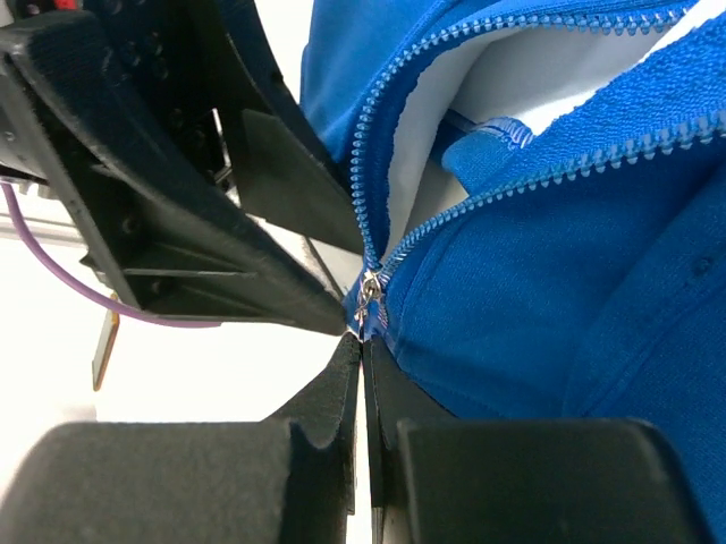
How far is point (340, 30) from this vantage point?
0.209 meters

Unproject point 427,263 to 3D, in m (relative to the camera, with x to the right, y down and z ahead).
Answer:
(0.018, -0.003, 0.134)

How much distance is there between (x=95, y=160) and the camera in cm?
13.2

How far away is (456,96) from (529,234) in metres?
0.077

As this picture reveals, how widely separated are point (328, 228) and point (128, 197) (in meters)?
0.076

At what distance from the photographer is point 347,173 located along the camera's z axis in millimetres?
184

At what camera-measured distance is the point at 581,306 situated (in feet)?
0.377

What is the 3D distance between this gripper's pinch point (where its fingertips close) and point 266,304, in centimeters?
3.8

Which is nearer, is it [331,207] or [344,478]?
[344,478]

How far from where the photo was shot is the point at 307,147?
0.558 feet

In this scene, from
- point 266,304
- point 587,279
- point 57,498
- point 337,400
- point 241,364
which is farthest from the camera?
point 241,364

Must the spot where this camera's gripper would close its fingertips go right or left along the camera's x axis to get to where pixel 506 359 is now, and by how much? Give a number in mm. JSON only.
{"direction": "right", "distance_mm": 42}

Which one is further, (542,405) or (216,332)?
(216,332)

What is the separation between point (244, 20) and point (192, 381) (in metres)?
0.333

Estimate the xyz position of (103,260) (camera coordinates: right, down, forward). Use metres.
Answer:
(-0.092, -0.005, 0.153)

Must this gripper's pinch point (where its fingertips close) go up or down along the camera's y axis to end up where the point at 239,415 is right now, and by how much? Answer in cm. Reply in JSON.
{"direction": "down", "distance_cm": 7.7}

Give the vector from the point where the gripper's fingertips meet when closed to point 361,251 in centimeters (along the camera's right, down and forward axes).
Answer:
(-0.1, -3.3, 3.9)

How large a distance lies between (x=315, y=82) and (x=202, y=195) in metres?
0.119

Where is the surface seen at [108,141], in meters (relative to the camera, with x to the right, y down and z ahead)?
(-0.071, -0.036, 0.120)

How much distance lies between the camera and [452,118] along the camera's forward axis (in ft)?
0.550

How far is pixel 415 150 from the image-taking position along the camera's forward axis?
0.159 meters

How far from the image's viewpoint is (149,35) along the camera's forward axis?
14.1 centimetres

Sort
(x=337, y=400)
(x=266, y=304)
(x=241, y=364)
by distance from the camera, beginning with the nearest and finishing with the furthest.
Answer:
(x=337, y=400) → (x=266, y=304) → (x=241, y=364)

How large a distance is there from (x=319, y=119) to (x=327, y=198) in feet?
0.227

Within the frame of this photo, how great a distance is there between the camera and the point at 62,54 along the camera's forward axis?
0.360 feet

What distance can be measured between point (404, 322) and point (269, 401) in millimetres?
167

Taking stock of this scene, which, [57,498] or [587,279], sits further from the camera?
[587,279]
